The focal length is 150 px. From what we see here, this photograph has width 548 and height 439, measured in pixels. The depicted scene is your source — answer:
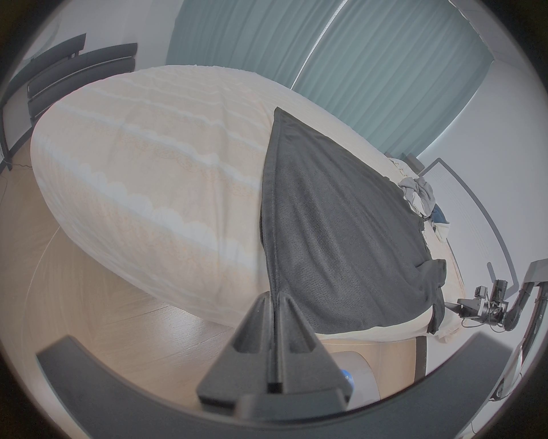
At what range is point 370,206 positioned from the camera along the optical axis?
0.785 feet

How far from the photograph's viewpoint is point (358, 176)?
28.7 centimetres

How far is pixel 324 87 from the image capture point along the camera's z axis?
1.12 m

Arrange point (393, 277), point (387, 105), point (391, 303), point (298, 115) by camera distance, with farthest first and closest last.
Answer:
point (387, 105), point (298, 115), point (393, 277), point (391, 303)

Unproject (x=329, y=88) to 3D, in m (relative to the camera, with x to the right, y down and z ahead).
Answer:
(0.564, -1.312, 1.123)

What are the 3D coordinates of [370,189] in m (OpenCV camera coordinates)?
(0.210, -0.065, 0.282)

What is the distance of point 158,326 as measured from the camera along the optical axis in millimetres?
309

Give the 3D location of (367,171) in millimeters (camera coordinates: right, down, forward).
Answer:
(242, -125, 332)

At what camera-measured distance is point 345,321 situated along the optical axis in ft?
0.38

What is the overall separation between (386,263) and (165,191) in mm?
275

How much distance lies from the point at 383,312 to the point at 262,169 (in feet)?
0.76

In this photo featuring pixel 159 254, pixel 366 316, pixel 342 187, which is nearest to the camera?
pixel 159 254

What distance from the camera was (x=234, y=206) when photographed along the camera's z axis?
13.0cm

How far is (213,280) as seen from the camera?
110mm

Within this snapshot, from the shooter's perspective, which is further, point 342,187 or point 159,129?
point 342,187

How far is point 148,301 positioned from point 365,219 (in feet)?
1.94

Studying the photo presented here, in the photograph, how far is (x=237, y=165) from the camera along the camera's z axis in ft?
0.52

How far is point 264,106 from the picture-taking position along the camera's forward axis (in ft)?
1.04

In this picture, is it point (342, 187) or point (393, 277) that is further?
point (342, 187)

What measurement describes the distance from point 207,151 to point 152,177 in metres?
0.07

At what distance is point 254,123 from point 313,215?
199 mm

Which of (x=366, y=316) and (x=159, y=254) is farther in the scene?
(x=366, y=316)
